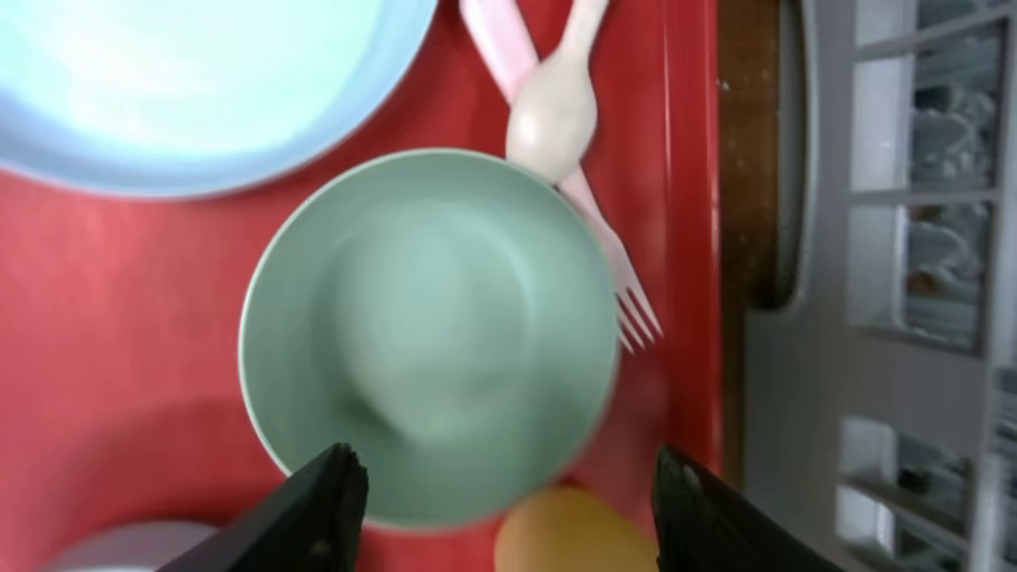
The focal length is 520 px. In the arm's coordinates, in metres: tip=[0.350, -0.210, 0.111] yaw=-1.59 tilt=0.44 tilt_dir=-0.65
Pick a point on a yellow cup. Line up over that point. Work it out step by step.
Yellow cup: at (572, 537)
Where the gripper would land: (430, 341)
Error right in the image ≈ 0.046 m
Error up in the image ≈ -0.067 m
Image right, in the arm's axes = (cos(yaw), sin(yaw)) = (cos(-1.59), sin(-1.59)) = (-0.019, -1.000)
Image up, in the arm's axes = (-sin(yaw), cos(yaw)) = (1.000, -0.019)
Move = error right · image right + error up · image up = 0.046 · (-0.019, -1.000) + (-0.067) · (1.000, -0.019) = (-0.068, -0.045) m
Target = tip + move = (0.350, -0.210) + (-0.068, -0.045) = (0.282, -0.255) m
Distance to move = √((-0.068)² + (-0.045)²) = 0.082 m
Lined up before moving (within 0.02 m)? 0.082 ≥ 0.02, so no
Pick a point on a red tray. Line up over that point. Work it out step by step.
Red tray: at (113, 366)
Where the gripper would land: (430, 341)
Error right in the image ≈ -0.110 m
Error up in the image ≈ -0.003 m
Image right, in the arm's axes = (cos(yaw), sin(yaw)) = (cos(-1.59), sin(-1.59)) = (-0.019, -1.000)
Image up, in the arm's axes = (-sin(yaw), cos(yaw)) = (1.000, -0.019)
Move = error right · image right + error up · image up = -0.110 · (-0.019, -1.000) + (-0.003) · (1.000, -0.019) = (-0.001, 0.110) m
Target = tip + move = (0.350, -0.210) + (-0.001, 0.110) = (0.349, -0.100) m
Distance to move = √((-0.001)² + 0.110²) = 0.110 m
Lined up before moving (within 0.02 m)? 0.110 ≥ 0.02, so no
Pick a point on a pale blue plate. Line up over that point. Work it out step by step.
Pale blue plate: at (191, 81)
Where the gripper would land: (430, 341)
Error right in the image ≈ -0.079 m
Error up in the image ≈ 0.094 m
Image right, in the arm's axes = (cos(yaw), sin(yaw)) = (cos(-1.59), sin(-1.59)) = (-0.019, -1.000)
Image up, in the arm's axes = (-sin(yaw), cos(yaw)) = (1.000, -0.019)
Move = error right · image right + error up · image up = -0.079 · (-0.019, -1.000) + 0.094 · (1.000, -0.019) = (0.096, 0.077) m
Target = tip + move = (0.350, -0.210) + (0.096, 0.077) = (0.446, -0.133) m
Distance to move = √(0.096² + 0.077²) = 0.123 m
Lined up before moving (within 0.02 m)? 0.123 ≥ 0.02, so no
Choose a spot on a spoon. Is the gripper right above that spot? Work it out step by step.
Spoon: at (553, 113)
Where the gripper would land: (430, 341)
Error right in the image ≈ 0.045 m
Error up in the image ≈ 0.088 m
Image right, in the arm's axes = (cos(yaw), sin(yaw)) = (cos(-1.59), sin(-1.59)) = (-0.019, -1.000)
Image up, in the arm's axes = (-sin(yaw), cos(yaw)) = (1.000, -0.019)
Move = error right · image right + error up · image up = 0.045 · (-0.019, -1.000) + 0.088 · (1.000, -0.019) = (0.087, -0.047) m
Target = tip + move = (0.350, -0.210) + (0.087, -0.047) = (0.437, -0.257) m
Distance to move = √(0.087² + (-0.047)²) = 0.099 m
Lined up (within 0.02 m)? 0.099 ≥ 0.02, so no
